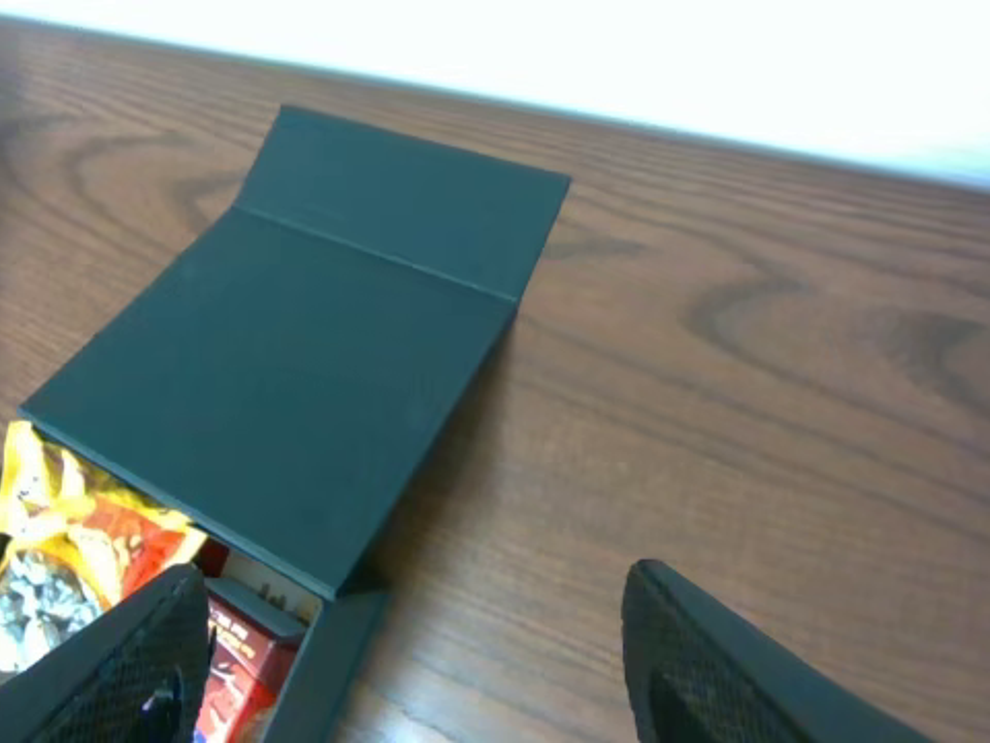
What's the distance from my viewpoint to the yellow snack bag near column 42, row 578?
Answer:
about 0.338 m
Quick one: fingertip distance to the red packet near column 238, row 640?
Answer:
about 0.222 m
is the container near column 291, row 372 more right than the gripper fingers
Answer:
no
How far does the camera sit from the container near column 291, row 372?
Answer:
about 0.346 m
